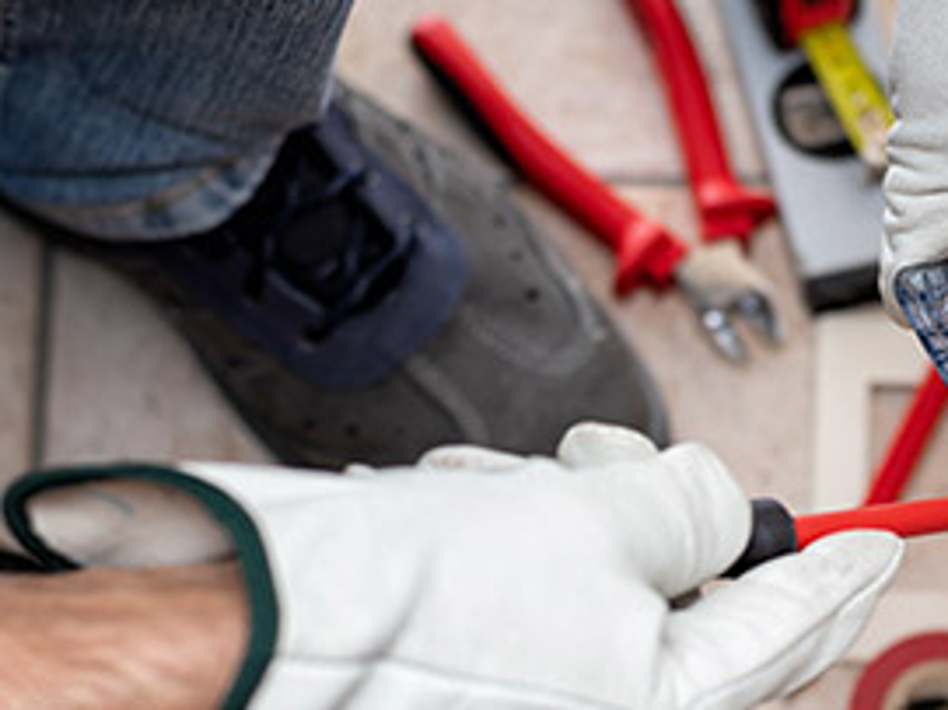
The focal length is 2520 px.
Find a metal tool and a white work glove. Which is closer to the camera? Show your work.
Metal tool: at (599, 201), depth: about 94.7 cm
White work glove: at (467, 631), depth: about 57.0 cm
Depths: 57.0 < 94.7
Closer to the camera: white work glove
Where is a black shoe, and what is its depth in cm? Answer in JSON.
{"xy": [383, 299], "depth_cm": 88.2}
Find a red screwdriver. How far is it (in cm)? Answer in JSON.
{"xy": [907, 519], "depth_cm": 62.1}
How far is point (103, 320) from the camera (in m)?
0.955
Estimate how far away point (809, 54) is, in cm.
95.9
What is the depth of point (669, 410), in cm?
94.9
